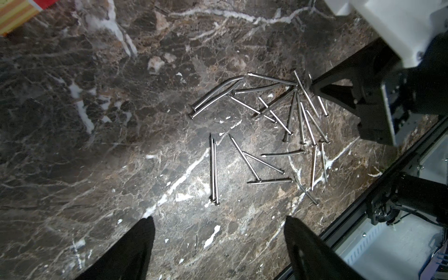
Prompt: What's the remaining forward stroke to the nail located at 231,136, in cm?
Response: ~10.5 cm

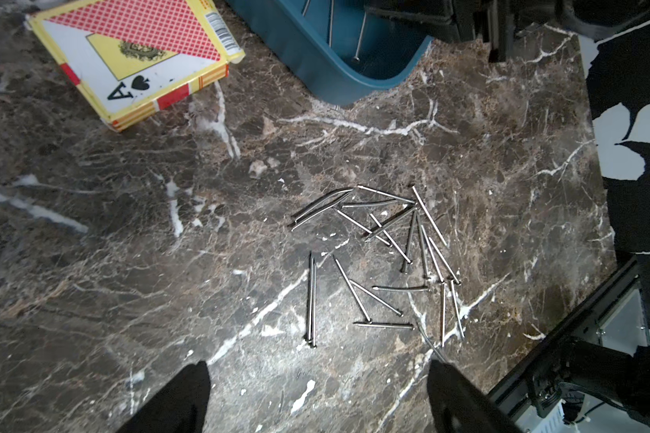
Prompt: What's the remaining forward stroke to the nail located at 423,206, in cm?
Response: ~21.2 cm

